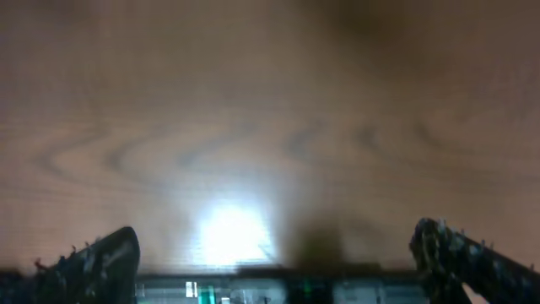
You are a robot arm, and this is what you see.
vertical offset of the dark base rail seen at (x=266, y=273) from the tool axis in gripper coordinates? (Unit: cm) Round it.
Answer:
down 24
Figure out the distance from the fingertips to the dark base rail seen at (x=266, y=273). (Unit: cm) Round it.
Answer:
31
